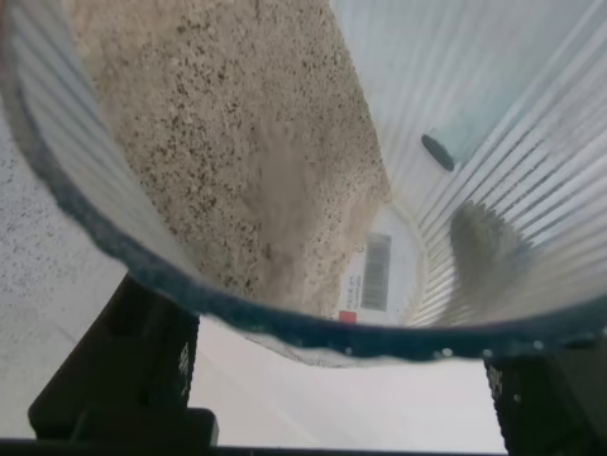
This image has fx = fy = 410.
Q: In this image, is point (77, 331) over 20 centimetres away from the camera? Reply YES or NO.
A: YES
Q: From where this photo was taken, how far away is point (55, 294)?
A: 37.2 centimetres
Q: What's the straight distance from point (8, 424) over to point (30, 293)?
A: 28.7 centimetres
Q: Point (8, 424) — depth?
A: 49.5 centimetres
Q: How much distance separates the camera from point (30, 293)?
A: 33.1 centimetres
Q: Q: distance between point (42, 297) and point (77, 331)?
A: 15.8 centimetres
